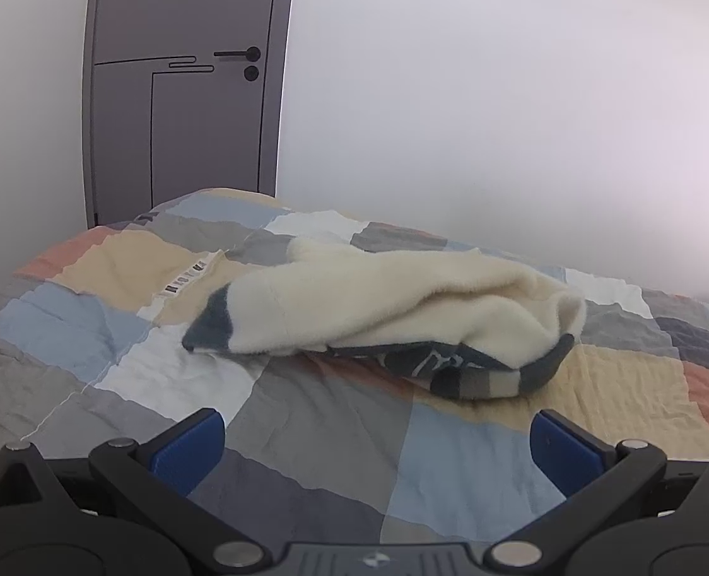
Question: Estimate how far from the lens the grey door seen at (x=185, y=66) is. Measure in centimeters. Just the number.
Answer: 152.3

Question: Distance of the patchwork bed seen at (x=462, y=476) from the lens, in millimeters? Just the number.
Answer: 462

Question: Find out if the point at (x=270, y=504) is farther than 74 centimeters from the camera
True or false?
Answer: False

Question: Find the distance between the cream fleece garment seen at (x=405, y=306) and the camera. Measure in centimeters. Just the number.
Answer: 57.2

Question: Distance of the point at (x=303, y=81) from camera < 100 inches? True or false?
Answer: True

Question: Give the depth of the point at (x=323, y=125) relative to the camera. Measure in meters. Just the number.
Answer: 1.472

